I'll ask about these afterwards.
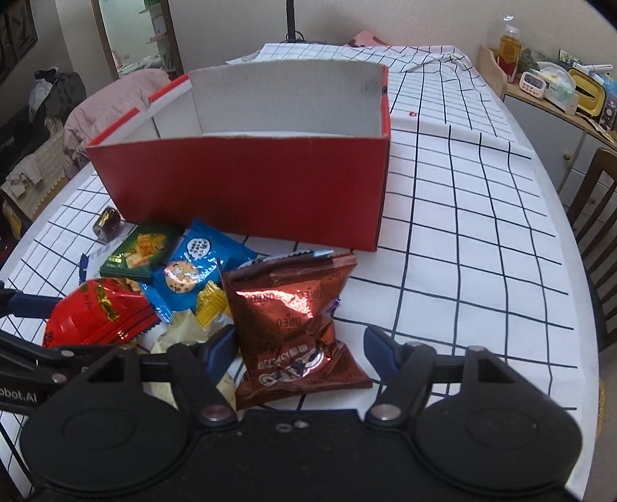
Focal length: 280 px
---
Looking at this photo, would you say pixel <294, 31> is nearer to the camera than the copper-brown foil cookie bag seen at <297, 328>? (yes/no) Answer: no
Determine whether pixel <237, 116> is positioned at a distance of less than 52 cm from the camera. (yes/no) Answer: yes
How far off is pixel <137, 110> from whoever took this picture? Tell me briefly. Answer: 25.7 cm or so.
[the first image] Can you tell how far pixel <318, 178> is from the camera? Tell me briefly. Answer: The camera is 18.4 cm from pixel <318, 178>.
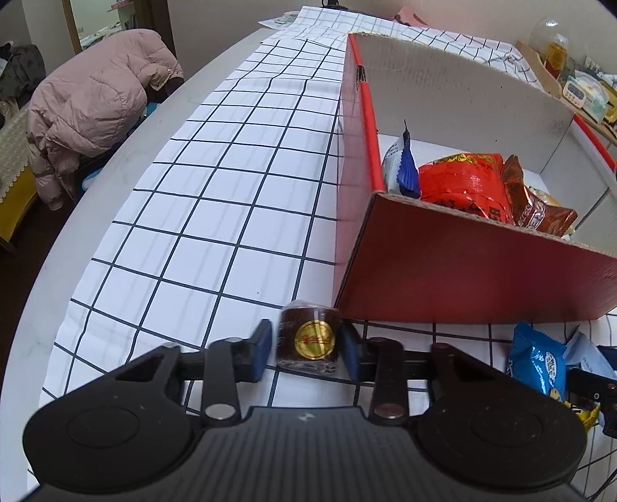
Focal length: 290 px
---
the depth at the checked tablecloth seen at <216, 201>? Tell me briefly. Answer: 22.1 cm from the camera.
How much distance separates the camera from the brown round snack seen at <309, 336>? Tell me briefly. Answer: 13.4 cm or so.
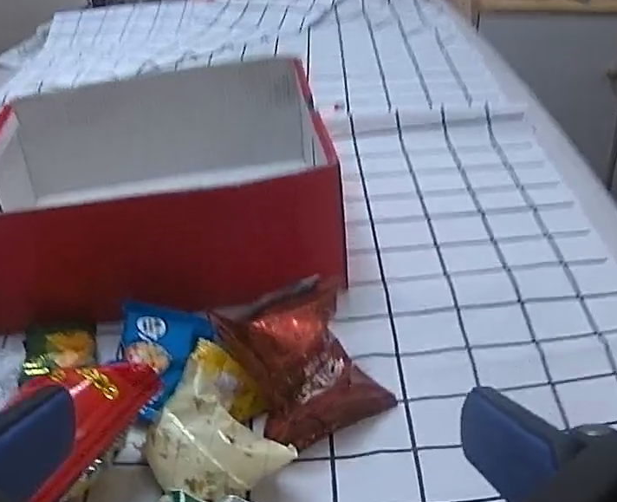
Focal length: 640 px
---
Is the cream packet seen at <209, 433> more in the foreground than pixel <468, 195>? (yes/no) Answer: yes
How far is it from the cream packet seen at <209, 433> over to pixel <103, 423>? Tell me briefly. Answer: Straight line: 5.5 cm.
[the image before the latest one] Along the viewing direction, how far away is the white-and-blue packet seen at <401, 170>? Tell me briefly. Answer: The camera is 13.8 cm from the white-and-blue packet seen at <401, 170>.
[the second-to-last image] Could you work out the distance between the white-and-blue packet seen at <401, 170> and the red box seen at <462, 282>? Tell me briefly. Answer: 6.3 cm
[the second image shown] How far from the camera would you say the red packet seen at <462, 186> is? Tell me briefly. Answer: Close to 14.7 cm.
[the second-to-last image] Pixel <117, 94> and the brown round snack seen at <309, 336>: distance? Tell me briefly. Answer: They're about 78.9 cm apart.
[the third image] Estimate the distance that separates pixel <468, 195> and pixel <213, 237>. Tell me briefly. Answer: About 25.2 cm, straight-line.
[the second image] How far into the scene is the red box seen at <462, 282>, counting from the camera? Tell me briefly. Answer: About 11.8 cm.
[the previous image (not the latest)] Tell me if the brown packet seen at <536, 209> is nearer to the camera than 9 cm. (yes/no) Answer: no
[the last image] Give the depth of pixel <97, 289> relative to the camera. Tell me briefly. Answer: Around 43.3 cm.
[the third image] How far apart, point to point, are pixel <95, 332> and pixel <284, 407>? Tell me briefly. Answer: roughly 16.6 cm
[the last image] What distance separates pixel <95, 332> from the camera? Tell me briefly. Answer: Roughly 43.4 cm.
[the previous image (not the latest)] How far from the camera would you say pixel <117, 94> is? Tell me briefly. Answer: About 54.2 cm from the camera.
